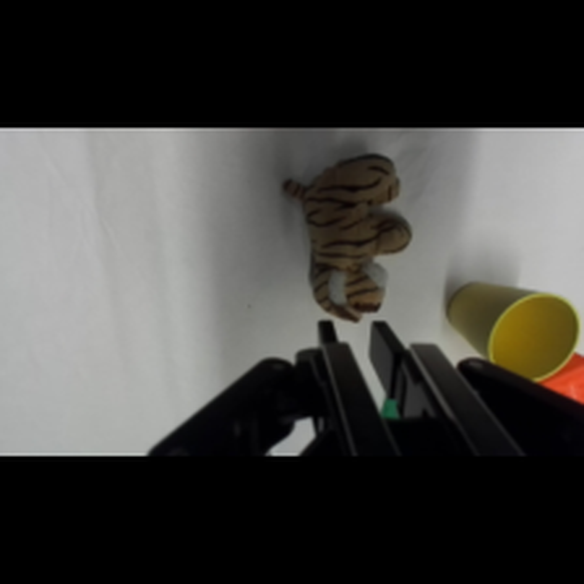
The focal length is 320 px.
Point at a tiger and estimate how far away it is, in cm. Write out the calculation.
Position in the image: (355, 248)
Opposite edges: (335, 164), (375, 307)
Size in the image = √((375 − 335)² + (307 − 164)²) = 148 px
Real size ≈ 12.3 cm
Depth = focal length × real size / size in the image = 320 × 12.3 / 148 = 26.6 cm
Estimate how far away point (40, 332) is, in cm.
30.8
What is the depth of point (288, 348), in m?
0.330
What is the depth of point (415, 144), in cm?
29.5
